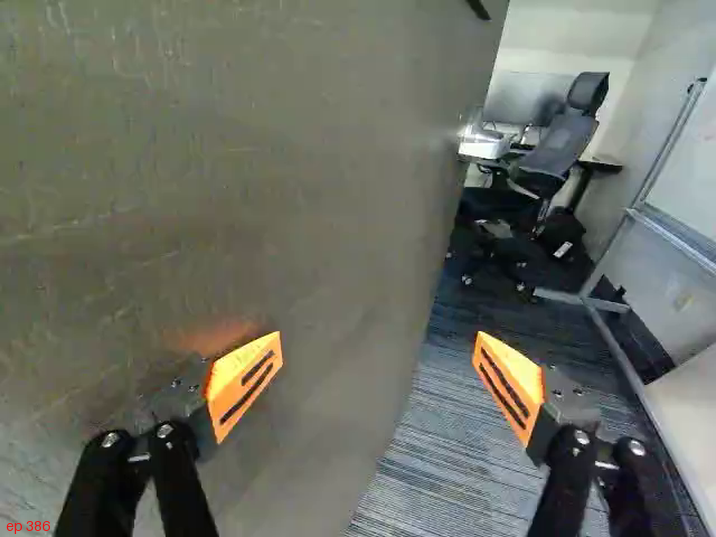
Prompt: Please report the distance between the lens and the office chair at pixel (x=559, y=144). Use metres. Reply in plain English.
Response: Judging by eye, the office chair at pixel (x=559, y=144) is 1.58 meters from the camera.

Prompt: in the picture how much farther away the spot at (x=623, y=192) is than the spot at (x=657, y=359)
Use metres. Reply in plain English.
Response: The depth of the spot at (x=623, y=192) minus the depth of the spot at (x=657, y=359) comes out to 0.58 meters.

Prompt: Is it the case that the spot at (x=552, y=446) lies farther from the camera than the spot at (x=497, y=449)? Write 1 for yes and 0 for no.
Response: 0

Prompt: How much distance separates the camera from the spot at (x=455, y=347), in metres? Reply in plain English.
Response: The spot at (x=455, y=347) sits 1.37 meters from the camera.

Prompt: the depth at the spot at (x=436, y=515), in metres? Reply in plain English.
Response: The spot at (x=436, y=515) appears at a camera distance of 0.81 meters.

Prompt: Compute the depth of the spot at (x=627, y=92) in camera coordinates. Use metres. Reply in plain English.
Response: From the lens, the spot at (x=627, y=92) is about 2.05 meters away.

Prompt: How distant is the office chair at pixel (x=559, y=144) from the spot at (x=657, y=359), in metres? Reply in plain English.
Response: Taking depth into account, the spot at (x=657, y=359) and the office chair at pixel (x=559, y=144) are 1.29 meters apart.

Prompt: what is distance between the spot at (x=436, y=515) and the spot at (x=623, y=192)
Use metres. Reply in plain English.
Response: The vector from the spot at (x=436, y=515) to the spot at (x=623, y=192) has a length of 2.40 meters.

